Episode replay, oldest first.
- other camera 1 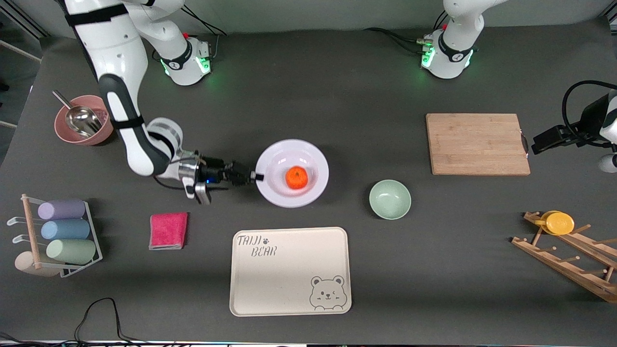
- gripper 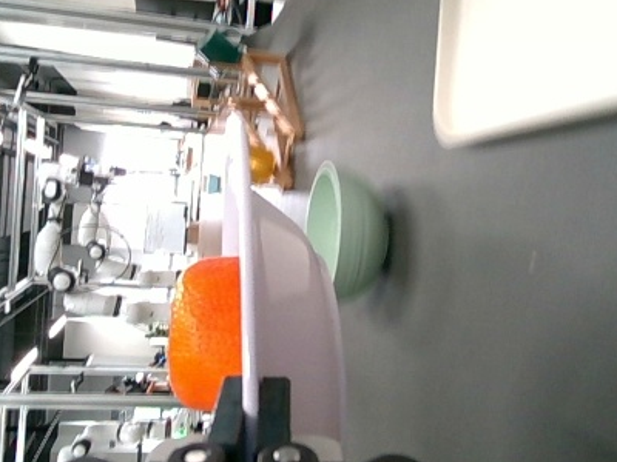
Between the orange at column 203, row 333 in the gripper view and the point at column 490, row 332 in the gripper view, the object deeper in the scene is the point at column 490, row 332 in the gripper view.
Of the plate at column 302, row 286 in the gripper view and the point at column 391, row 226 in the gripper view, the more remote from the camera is the point at column 391, row 226 in the gripper view.
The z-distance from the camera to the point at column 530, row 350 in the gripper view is 32.6 cm.
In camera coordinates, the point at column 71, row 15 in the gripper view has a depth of 136.9 cm.
